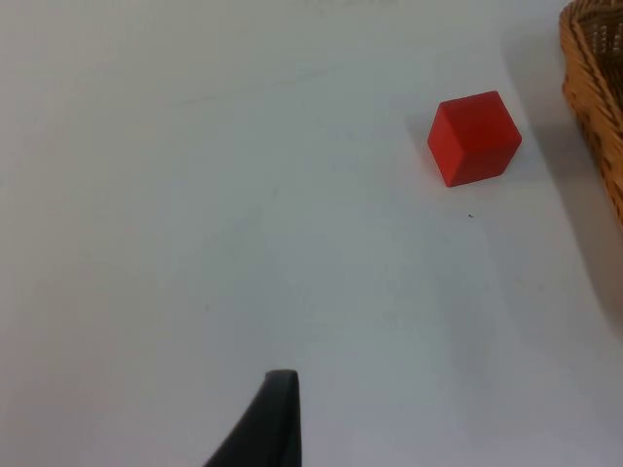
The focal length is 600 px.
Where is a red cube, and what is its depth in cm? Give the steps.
Pixel: (474, 138)
Edge pixels: (430, 150), (515, 126)
Size in the image = √((515 − 430)² + (150 − 126)²) = 88 px
Actual size ≈ 6.8 cm
Depth = focal length × actual size / size in the image = 600 × 6.8 / 88 = 46.4 cm
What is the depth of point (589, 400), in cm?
40.2
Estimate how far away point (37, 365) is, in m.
0.400
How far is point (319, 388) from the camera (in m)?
0.399
